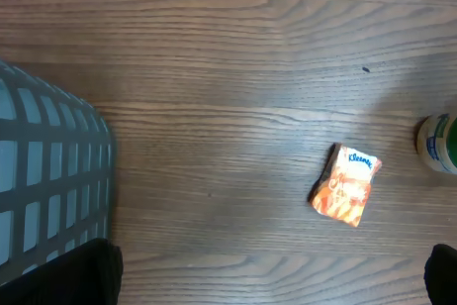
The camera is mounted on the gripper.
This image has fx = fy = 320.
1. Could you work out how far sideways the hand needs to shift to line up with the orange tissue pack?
Right 0.072 m.
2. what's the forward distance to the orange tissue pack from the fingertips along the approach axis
0.200 m.
